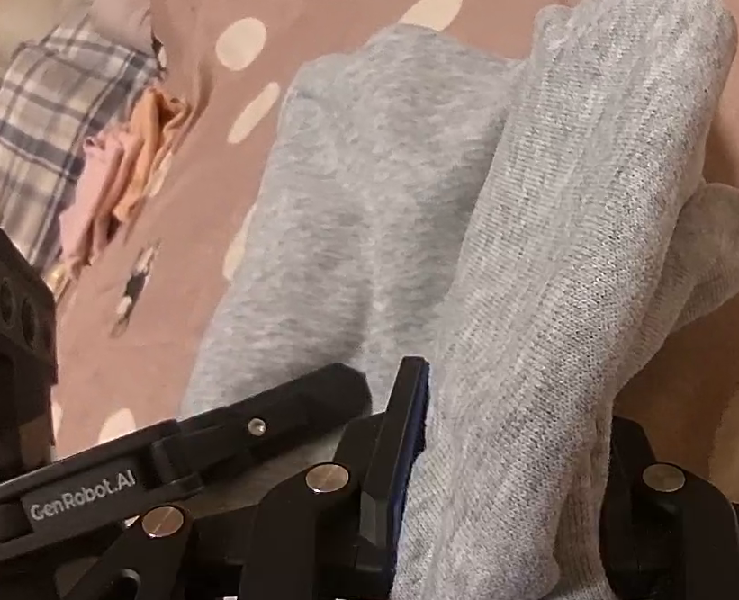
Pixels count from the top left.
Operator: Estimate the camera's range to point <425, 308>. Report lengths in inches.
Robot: 5.9in.
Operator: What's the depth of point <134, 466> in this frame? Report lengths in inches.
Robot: 4.7in.
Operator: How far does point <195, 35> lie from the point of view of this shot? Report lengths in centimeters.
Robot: 63.4cm.
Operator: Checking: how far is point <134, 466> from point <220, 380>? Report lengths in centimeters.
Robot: 5.7cm.
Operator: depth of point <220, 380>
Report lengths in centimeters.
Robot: 17.4cm.
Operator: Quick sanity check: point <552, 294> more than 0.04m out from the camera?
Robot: Yes.
